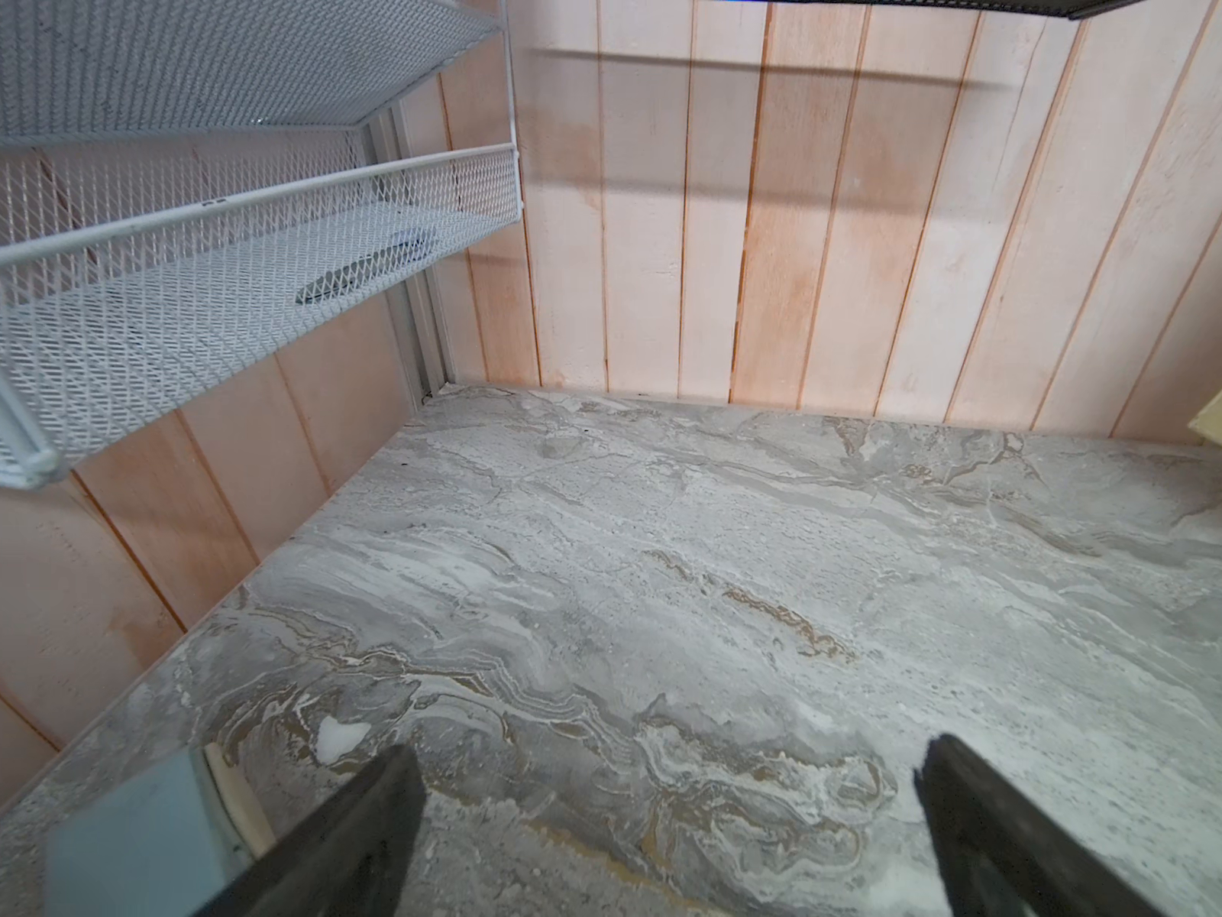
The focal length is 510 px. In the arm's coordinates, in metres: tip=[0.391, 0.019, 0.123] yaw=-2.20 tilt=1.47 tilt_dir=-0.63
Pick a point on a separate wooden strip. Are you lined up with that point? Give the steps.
Separate wooden strip: pixel (918, 43)
Spot straight below the gripper: below the picture
Error right in the picture ≈ 0.158 m
Error up in the picture ≈ 0.375 m
Picture right, in the arm's axes = (cos(yaw), sin(yaw)) = (cos(-2.20), sin(-2.20)) = (-0.589, -0.808)
Picture up, in the arm's axes = (-sin(yaw), cos(yaw)) = (0.808, -0.589)
Move = error right · picture right + error up · picture up = 0.158 · (-0.589, -0.808) + 0.375 · (0.808, -0.589) = (0.210, -0.349) m
New position = tip + move = (0.391, 0.019) + (0.210, -0.349) = (0.601, -0.330) m
Distance to move = √(0.210² + (-0.349)²) = 0.407 m
Lined up (within 0.02 m)? 0.407 ≥ 0.02, so no
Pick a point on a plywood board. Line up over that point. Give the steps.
Plywood board: pixel (811, 59)
Spot straight below the gripper: below the picture
Error right in the picture ≈ 0.090 m
Error up in the picture ≈ 0.381 m
Picture right, in the arm's axes = (cos(yaw), sin(yaw)) = (cos(-2.20), sin(-2.20)) = (-0.589, -0.808)
Picture up, in the arm's axes = (-sin(yaw), cos(yaw)) = (0.808, -0.589)
Move = error right · picture right + error up · picture up = 0.090 · (-0.589, -0.808) + 0.381 · (0.808, -0.589) = (0.255, -0.297) m
New position = tip + move = (0.391, 0.019) + (0.255, -0.297) = (0.646, -0.278) m
Distance to move = √(0.255² + (-0.297)²) = 0.391 m
Lined up already (within 0.02 m)? 0.391 ≥ 0.02, so no
